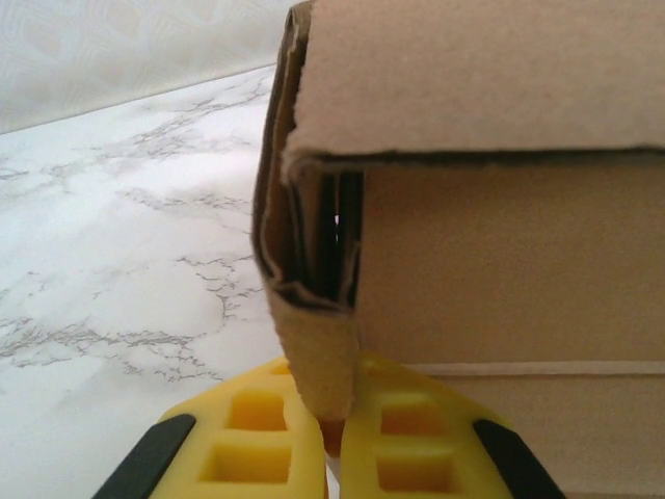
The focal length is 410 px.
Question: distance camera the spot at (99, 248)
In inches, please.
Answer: Looks like 9.9 inches.

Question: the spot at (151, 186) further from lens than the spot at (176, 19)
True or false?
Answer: false

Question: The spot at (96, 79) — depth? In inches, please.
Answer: Looks like 13.9 inches.

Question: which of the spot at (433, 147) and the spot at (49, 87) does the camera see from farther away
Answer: The spot at (49, 87), it's more distant.

